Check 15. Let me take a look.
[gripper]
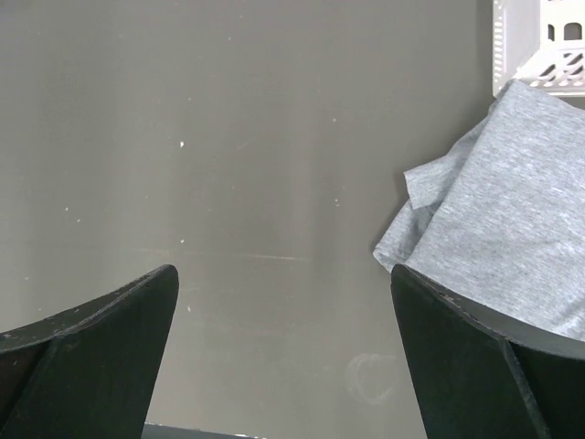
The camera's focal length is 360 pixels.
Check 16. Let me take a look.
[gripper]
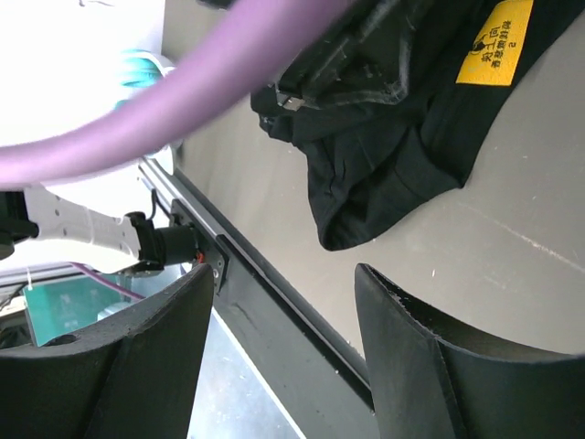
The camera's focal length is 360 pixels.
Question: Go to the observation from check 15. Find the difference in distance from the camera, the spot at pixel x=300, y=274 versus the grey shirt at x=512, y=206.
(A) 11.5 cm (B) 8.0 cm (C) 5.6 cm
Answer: (B) 8.0 cm

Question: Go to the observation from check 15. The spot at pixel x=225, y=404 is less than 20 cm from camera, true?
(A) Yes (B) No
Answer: (B) No

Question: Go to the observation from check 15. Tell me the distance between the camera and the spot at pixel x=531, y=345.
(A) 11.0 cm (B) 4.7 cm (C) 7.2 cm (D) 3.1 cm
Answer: (C) 7.2 cm

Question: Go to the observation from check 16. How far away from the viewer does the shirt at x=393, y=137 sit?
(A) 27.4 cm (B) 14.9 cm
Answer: (A) 27.4 cm

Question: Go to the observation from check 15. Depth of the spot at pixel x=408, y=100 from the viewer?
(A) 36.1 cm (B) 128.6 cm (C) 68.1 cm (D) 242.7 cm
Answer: (A) 36.1 cm

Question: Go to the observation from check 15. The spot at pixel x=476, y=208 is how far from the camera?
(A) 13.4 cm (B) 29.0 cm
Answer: (B) 29.0 cm

